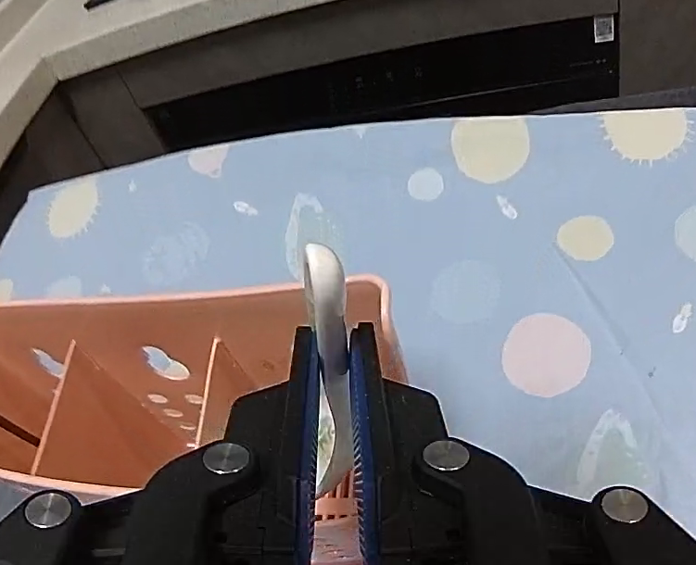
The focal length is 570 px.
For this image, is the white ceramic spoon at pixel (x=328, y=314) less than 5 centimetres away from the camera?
No.
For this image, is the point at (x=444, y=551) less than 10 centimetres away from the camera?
Yes.
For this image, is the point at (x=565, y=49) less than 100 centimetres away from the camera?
Yes.
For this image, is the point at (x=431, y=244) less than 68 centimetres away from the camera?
Yes.
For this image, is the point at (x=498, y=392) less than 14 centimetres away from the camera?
No.
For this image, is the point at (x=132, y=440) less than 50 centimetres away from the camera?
Yes.
